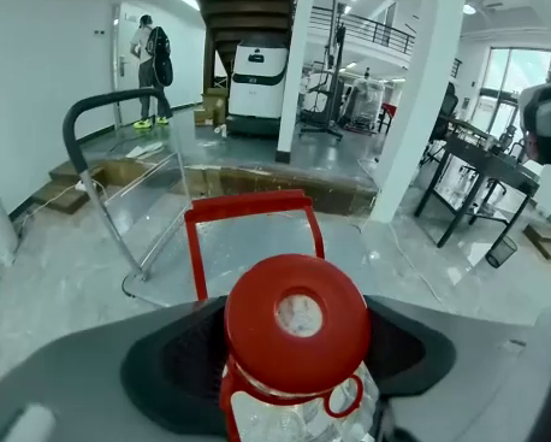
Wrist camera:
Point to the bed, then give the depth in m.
I can't find the bed in this picture.

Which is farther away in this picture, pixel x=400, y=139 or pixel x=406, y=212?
Pixel x=406, y=212 is deeper.

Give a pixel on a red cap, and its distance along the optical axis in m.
x=296, y=314, 0.073 meters

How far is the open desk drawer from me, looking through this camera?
The camera can't see the open desk drawer from here.

